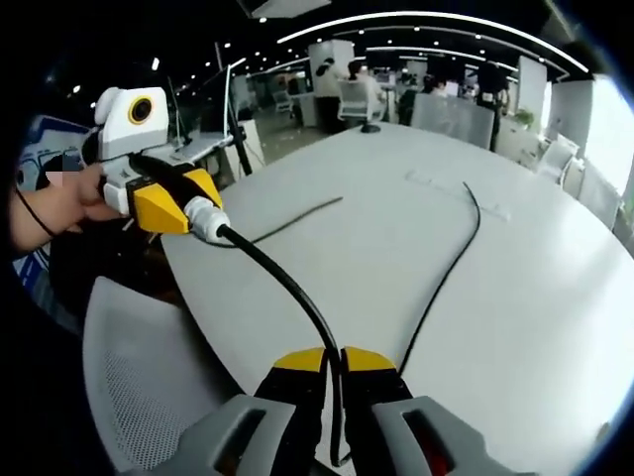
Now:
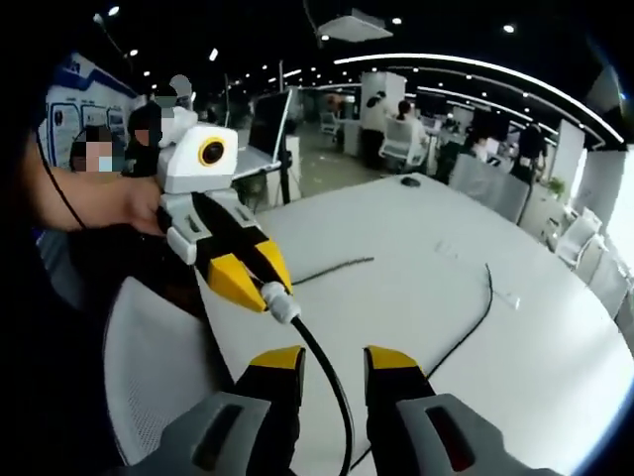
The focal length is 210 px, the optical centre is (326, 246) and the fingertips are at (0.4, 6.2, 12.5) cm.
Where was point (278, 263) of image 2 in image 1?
[206, 183]
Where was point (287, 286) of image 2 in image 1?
[216, 201]
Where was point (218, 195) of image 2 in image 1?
[154, 152]
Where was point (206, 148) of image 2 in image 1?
[134, 107]
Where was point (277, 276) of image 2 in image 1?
[205, 194]
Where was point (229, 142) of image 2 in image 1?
[155, 97]
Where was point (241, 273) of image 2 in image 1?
[165, 197]
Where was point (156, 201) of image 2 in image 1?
[98, 176]
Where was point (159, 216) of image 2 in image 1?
[100, 185]
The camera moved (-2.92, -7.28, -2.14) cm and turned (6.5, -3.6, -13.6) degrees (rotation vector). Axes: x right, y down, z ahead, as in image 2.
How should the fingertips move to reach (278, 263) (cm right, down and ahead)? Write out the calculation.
In image 1: (206, 183)
Lens distortion: too large to triangulate
Depth ≈ 16.5 cm
Right of the camera = (x − centre x) × depth / focal length = (278 − 326) × 16.5 / 210 = -3.8 cm
Down from the camera = (y − centre y) × depth / focal length = (263 − 246) × 16.5 / 210 = 1.3 cm
Offset = (right, down, depth) − fingertips = (-3.8, 1.3, 16.5) − (0.4, 6.2, 12.5) = (-4.2, -4.9, 4.0) cm
If I closed now, would that point be between the fingertips? no
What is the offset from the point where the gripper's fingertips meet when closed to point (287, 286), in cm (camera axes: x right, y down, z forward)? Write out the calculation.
In image 1: (216, 201)
Lens distortion: too large to triangulate
Depth ≈ 15.4 cm
Right of the camera = (x − centre x) × depth / focal length = (287 − 326) × 15.4 / 210 = -2.9 cm
Down from the camera = (y − centre y) × depth / focal length = (286 − 246) × 15.4 / 210 = 2.9 cm
Offset = (right, down, depth) − fingertips = (-2.9, 2.9, 15.4) − (0.4, 6.2, 12.5) = (-3.3, -3.3, 2.9) cm
If I closed now, would that point be between the fingertips? no
